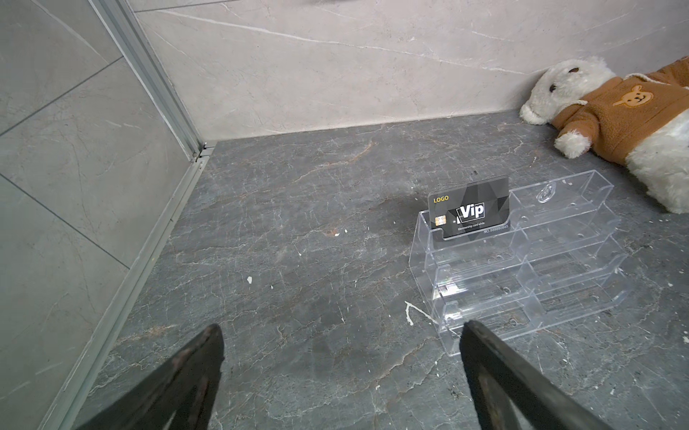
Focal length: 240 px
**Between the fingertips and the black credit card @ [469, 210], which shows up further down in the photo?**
The fingertips.

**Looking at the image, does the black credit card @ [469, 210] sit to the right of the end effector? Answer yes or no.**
Yes.

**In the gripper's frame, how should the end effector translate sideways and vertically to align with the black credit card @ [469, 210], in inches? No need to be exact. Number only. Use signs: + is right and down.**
[5, 1]

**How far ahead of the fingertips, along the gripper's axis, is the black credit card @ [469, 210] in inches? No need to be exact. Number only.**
6

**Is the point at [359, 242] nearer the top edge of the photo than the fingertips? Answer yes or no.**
Yes.

